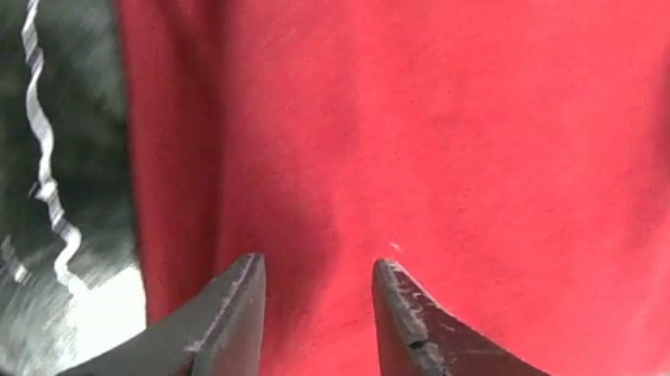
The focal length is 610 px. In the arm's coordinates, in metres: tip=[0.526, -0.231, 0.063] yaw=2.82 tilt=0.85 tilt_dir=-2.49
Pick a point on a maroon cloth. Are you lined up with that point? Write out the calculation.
Maroon cloth: pixel (449, 49)
Spot straight below the gripper: (265, 245)
Gap right in the image ≈ 0.063 m
Gap up in the image ≈ 0.057 m
Image right, in the arm's axes = (cos(yaw), sin(yaw)) = (cos(2.82), sin(2.82)) = (-0.949, 0.316)
Image up, in the arm's axes = (-sin(yaw), cos(yaw)) = (-0.316, -0.949)
Move = gap right × image right + gap up × image up = 0.063 × (-0.949, 0.316) + 0.057 × (-0.316, -0.949) = (-0.078, -0.034) m
New position = tip + move = (0.526, -0.231) + (-0.078, -0.034) = (0.448, -0.265) m
Distance to move = √((-0.078)² + (-0.034)²) = 0.085 m
Lined up (within 0.02 m)? 0.085 ≥ 0.02, so no
